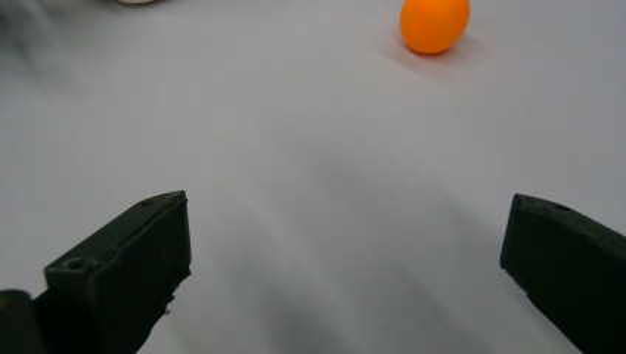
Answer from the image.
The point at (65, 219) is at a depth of six inches.
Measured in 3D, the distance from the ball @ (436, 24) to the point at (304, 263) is six inches.
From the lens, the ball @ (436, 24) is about seven inches away.
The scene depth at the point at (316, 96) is seven inches.
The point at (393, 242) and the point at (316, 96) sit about four inches from each other.
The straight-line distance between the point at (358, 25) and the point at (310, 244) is seven inches.
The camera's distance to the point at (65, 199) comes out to six inches.
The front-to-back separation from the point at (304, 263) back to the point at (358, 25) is four inches.
